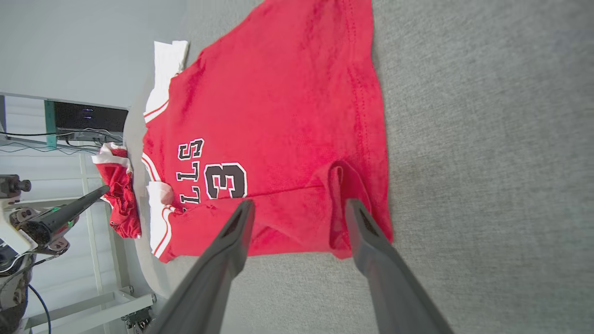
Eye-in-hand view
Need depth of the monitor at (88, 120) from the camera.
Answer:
about 1.533 m
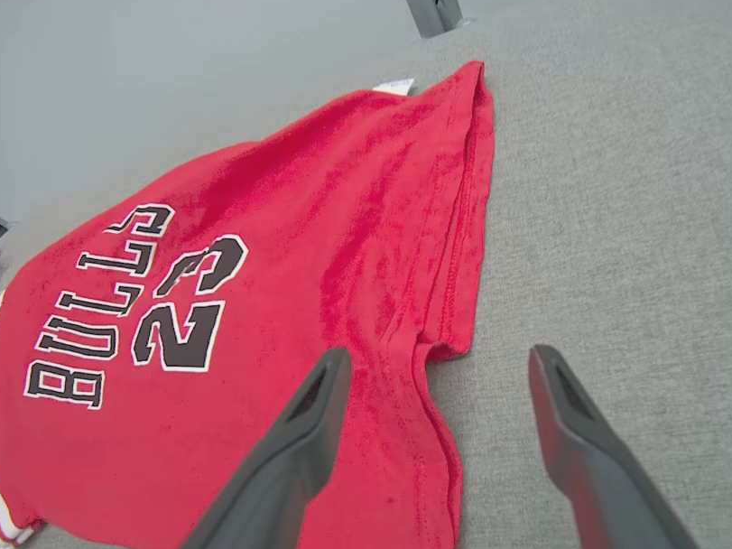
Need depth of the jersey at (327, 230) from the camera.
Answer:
about 0.265 m
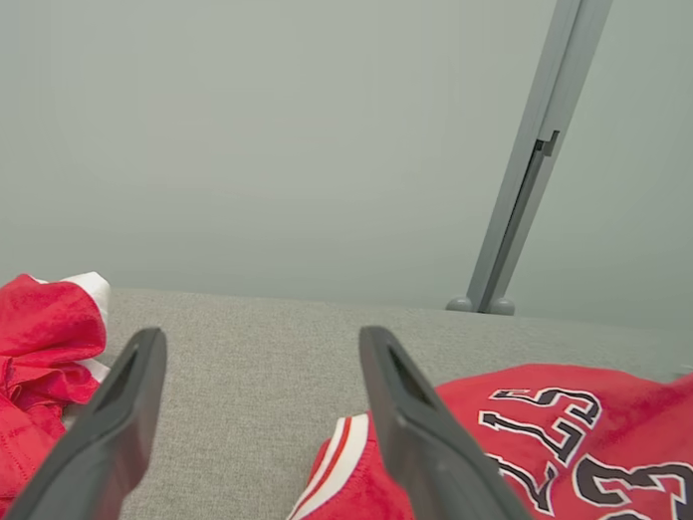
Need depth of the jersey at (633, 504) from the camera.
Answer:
about 0.273 m
